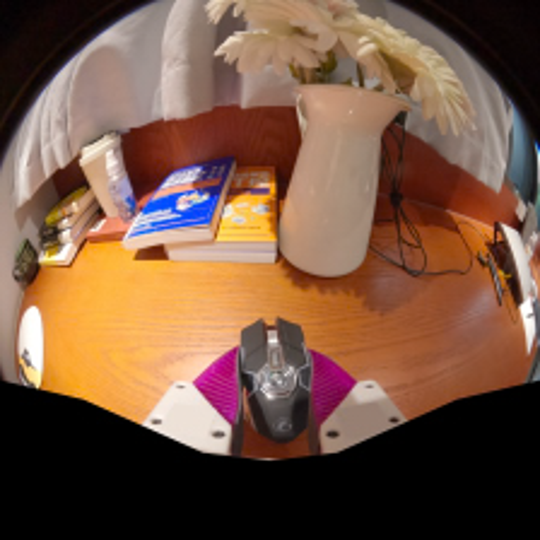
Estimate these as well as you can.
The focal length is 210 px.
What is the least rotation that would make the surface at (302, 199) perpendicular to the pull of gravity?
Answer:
78°
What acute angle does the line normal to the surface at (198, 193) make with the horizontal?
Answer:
84°
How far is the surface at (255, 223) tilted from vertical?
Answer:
88°
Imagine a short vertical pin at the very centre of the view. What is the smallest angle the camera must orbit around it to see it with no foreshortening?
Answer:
51°
